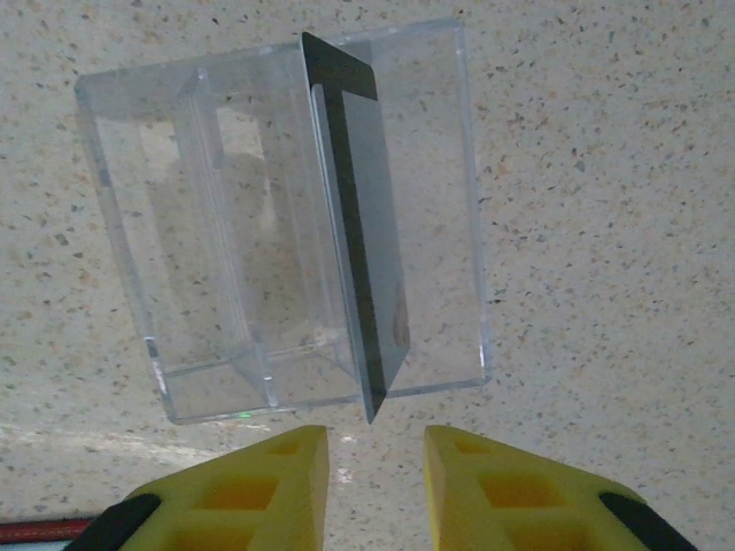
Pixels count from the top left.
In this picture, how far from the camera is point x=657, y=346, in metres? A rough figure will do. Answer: Roughly 0.22 m.
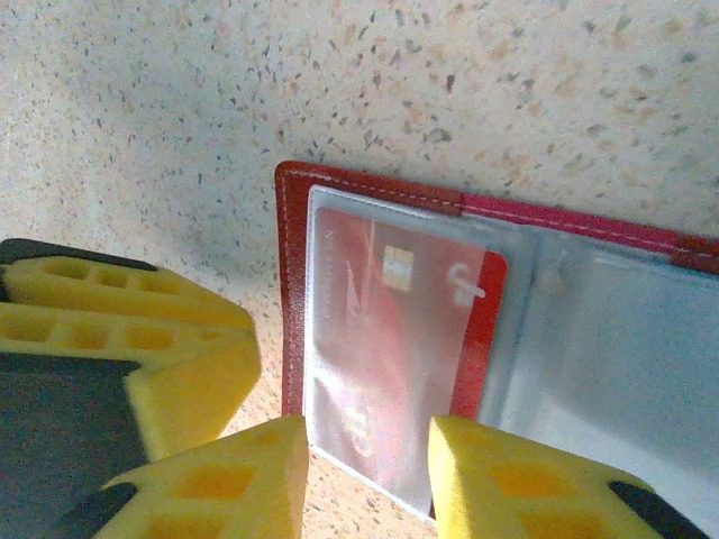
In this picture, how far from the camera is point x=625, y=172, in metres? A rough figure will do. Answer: Roughly 0.09 m.
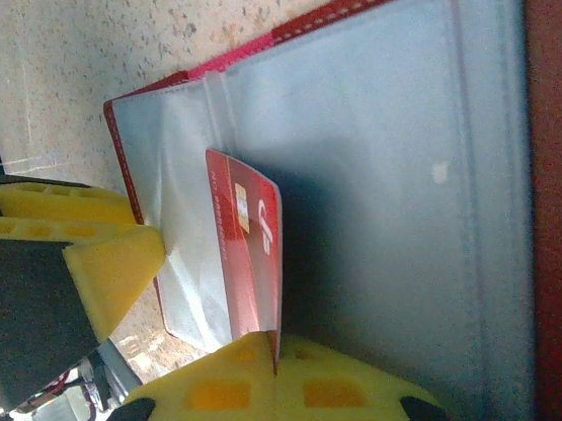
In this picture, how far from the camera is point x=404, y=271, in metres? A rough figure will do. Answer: Roughly 0.07 m.
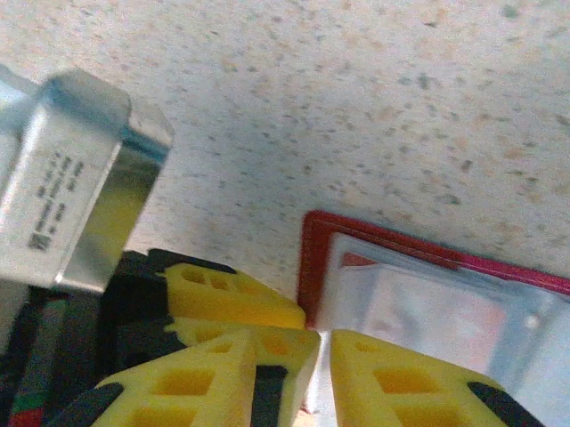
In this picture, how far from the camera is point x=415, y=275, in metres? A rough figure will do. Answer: Roughly 0.12 m.
